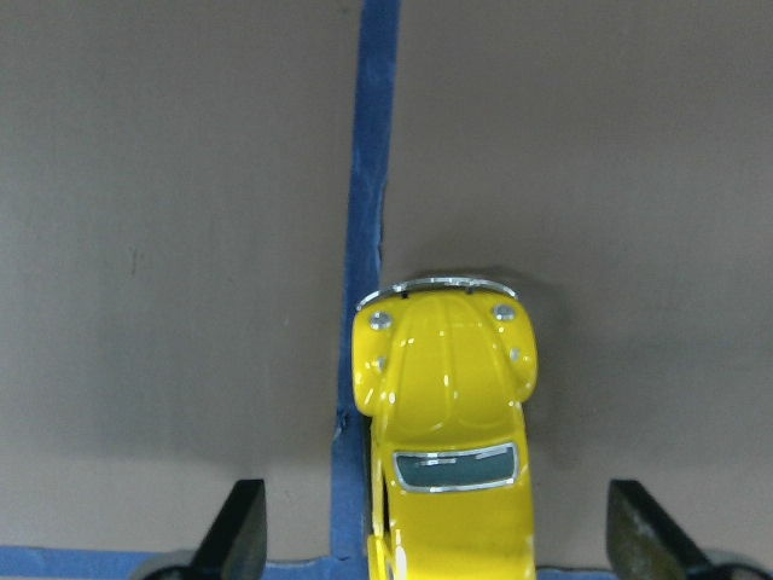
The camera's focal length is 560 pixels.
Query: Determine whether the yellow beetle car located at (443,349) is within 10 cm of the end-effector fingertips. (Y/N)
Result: Y.
